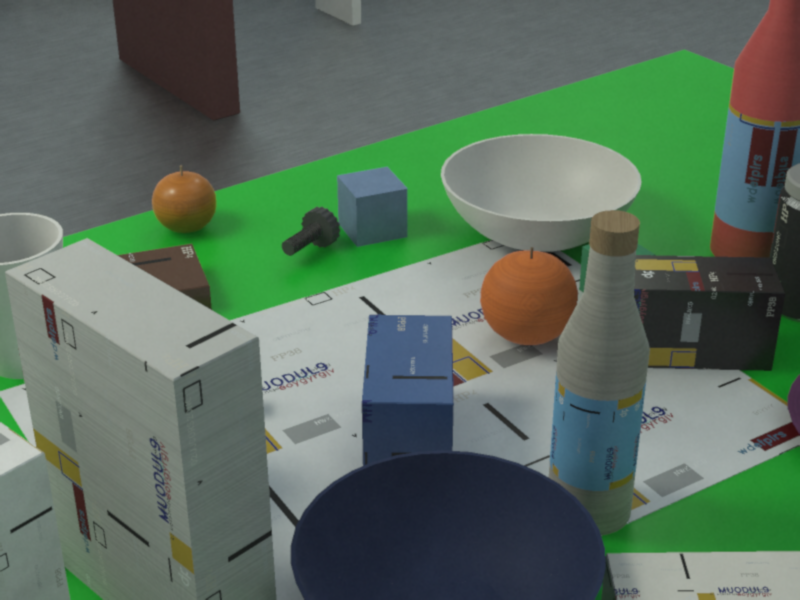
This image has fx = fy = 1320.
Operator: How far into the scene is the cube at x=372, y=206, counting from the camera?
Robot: about 1.26 m
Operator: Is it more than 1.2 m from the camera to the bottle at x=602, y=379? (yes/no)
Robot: no
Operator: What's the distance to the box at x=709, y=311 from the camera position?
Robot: about 1.07 m
